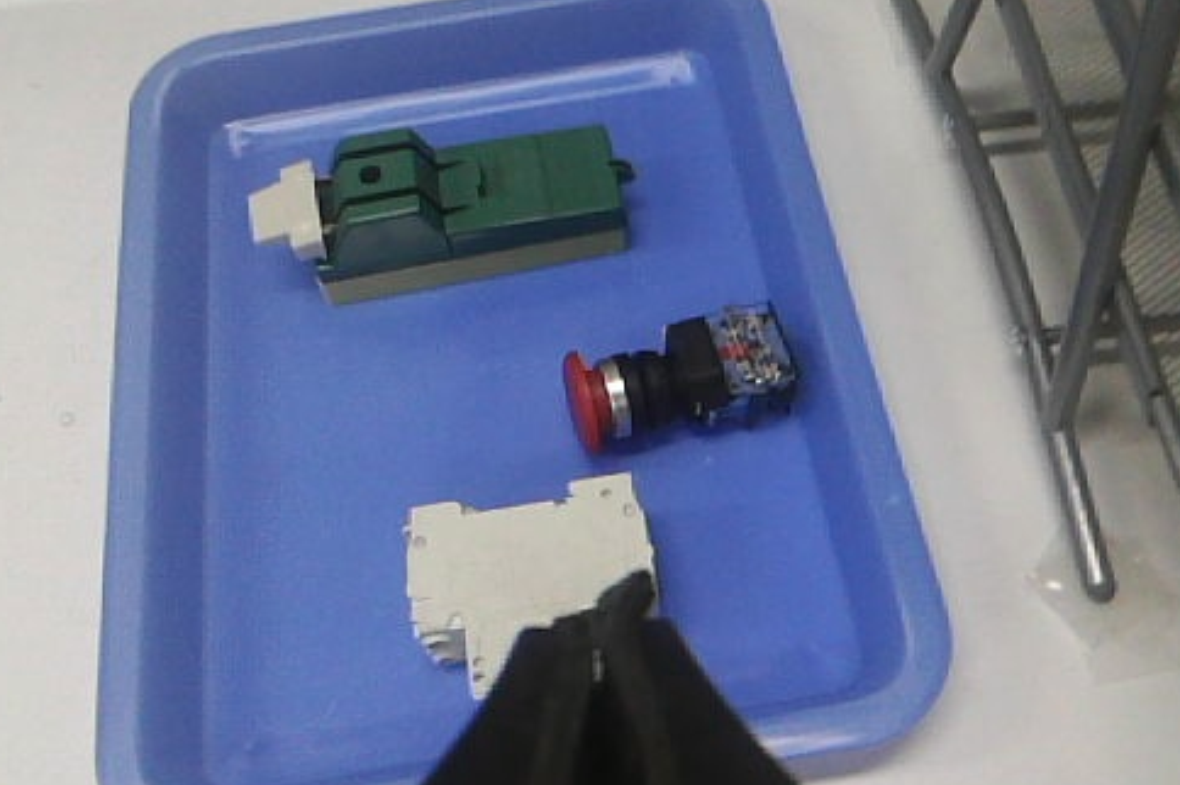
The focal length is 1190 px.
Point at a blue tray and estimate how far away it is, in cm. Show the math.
Location: (276, 710)
Opposite edges: (111, 463), (858, 338)
Apparent size = √((858 − 111)² + (463 − 338)²) = 757 px
Actual size ≈ 25.8 cm
Depth = focal length × actual size ÷ apparent size = 1190 × 25.8 ÷ 757 = 40.6 cm
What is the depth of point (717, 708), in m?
0.098
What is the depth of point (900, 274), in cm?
45.4
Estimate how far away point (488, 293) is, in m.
0.458
